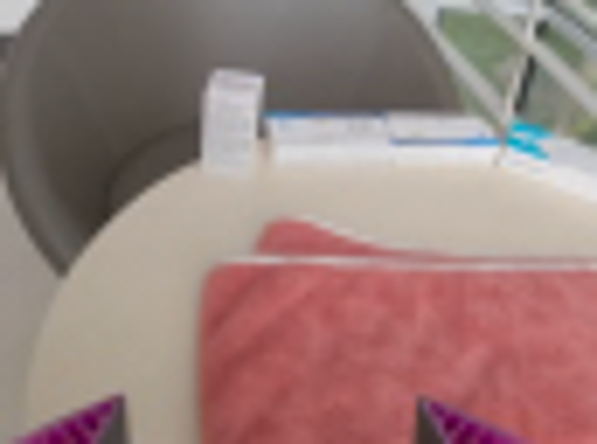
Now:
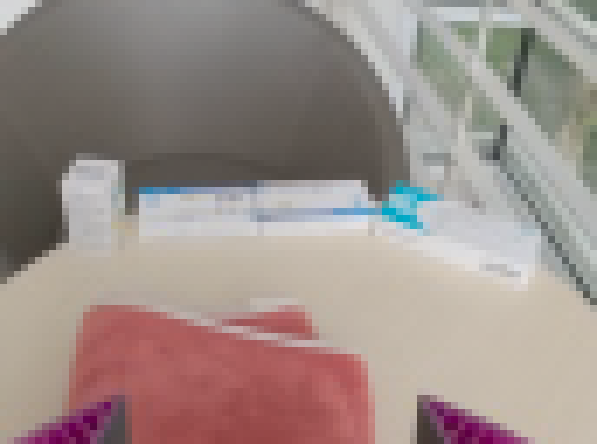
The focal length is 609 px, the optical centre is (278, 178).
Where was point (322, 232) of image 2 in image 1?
[453, 161]
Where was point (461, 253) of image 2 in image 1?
[583, 183]
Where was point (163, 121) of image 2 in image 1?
hidden
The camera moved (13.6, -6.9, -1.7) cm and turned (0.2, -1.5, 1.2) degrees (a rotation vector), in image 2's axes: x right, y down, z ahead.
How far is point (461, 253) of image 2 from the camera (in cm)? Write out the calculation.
In image 1: (583, 183)
Lens distortion: too large to triangulate
Depth by eye: about 53.7 cm
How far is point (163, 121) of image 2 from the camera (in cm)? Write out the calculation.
In image 1: hidden, so can't triangulate
Depth by eye: about 114.7 cm
